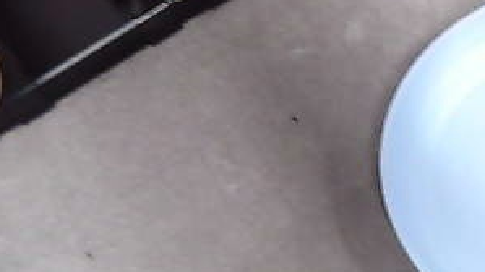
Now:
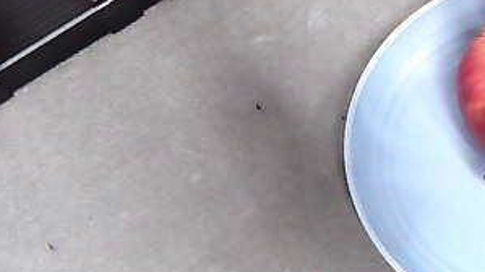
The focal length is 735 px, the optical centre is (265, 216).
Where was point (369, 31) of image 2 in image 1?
[406, 44]
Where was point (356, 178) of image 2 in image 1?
[391, 191]
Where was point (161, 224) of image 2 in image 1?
[196, 233]
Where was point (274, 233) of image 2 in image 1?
[309, 245]
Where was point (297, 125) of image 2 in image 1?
[333, 137]
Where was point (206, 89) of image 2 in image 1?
[243, 101]
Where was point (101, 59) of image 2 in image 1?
[140, 70]
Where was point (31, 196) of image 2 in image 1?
[70, 205]
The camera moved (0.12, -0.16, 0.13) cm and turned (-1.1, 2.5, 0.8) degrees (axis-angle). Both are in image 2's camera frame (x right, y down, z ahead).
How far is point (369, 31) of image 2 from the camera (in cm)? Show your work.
Match in image 1: (406, 44)
Lens distortion: small
With the camera's turn undone = (406, 44) rotated by (1.1, -2.5, -0.8) degrees = (371, 29)
Shift in x = 371 − 369 = 2 px, too small to triangulate
Estimated depth ≈ 43.4 cm
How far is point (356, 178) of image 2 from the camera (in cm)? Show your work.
Match in image 1: (391, 191)
Lens distortion: small
With the camera's turn undone = (391, 191) rotated by (1.1, -2.5, -0.8) degrees = (358, 176)
Shift in x = 358 − 356 = 2 px, too small to triangulate
Estimated depth ≈ 38.7 cm
